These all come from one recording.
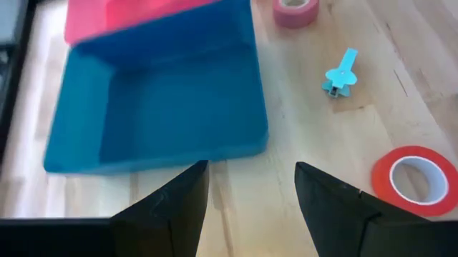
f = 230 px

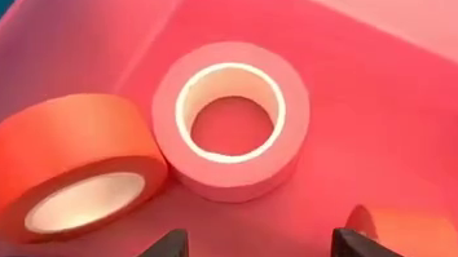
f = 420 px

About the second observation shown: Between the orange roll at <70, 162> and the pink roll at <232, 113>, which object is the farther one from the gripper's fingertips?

the pink roll

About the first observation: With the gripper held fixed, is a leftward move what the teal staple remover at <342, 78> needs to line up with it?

yes

